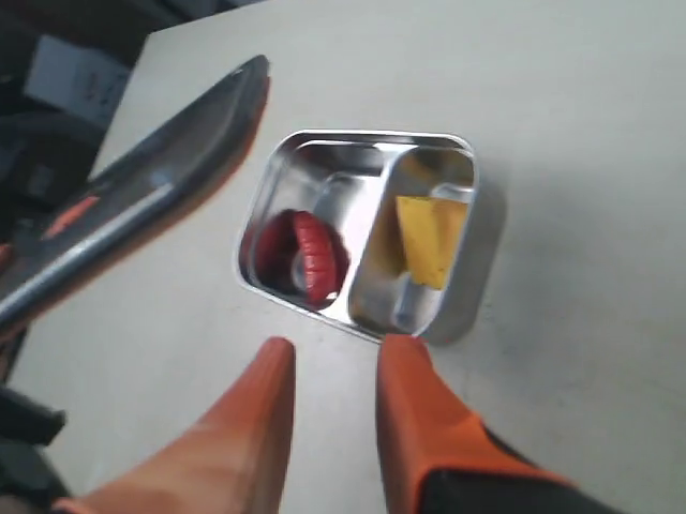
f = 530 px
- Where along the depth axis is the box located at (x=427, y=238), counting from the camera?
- 14.9 in
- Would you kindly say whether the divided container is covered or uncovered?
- It is uncovered, with its top open.
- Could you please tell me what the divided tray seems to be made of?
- It seems to be made of shiny metal, such as stainless steel.
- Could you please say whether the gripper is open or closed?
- It is open.
